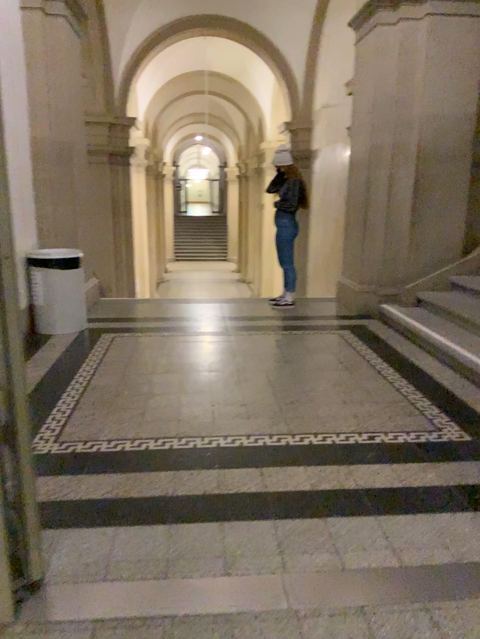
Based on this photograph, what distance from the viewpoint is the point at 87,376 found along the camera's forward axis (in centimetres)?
360

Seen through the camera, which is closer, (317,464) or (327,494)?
(327,494)

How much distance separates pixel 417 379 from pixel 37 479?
2.47 metres

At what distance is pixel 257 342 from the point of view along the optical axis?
14.7ft

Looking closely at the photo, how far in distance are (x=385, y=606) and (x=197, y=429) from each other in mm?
1397

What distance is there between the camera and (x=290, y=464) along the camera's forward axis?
2.47 m

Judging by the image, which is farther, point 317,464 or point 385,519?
point 317,464

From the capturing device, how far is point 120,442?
2.67 meters

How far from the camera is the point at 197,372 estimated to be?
12.2 ft

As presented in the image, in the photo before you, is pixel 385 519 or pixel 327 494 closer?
pixel 385 519

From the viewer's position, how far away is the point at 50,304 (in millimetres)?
4676

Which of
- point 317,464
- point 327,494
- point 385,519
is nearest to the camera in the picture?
point 385,519

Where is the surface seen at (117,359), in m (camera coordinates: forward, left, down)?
(3.98, 0.92, 0.35)

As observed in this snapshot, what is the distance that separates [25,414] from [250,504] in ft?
3.15

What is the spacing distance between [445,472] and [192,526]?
46.3 inches

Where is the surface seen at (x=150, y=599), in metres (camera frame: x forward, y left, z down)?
(1.64, 0.28, 0.89)

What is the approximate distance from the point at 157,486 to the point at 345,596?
3.04 feet

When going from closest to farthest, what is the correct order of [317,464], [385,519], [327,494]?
[385,519] < [327,494] < [317,464]

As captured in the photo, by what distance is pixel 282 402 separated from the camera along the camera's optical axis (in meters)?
3.20

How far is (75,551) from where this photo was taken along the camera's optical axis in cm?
185

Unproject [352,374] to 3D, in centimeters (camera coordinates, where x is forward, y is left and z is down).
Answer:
(371, -80, 44)

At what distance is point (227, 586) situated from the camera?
1.70 metres

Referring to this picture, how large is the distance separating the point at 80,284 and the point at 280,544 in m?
3.49
